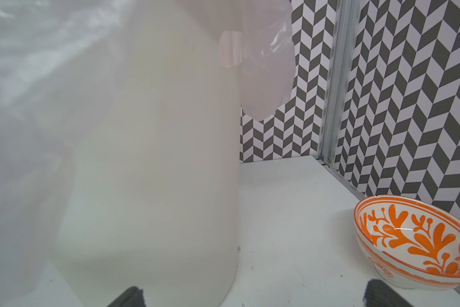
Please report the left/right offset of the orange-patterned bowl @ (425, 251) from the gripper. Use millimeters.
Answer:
About 227 mm right, I think.
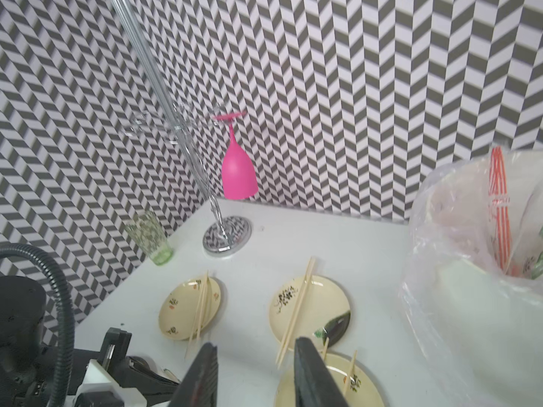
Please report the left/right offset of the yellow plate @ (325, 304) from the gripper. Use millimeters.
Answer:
About 162 mm right, I think.
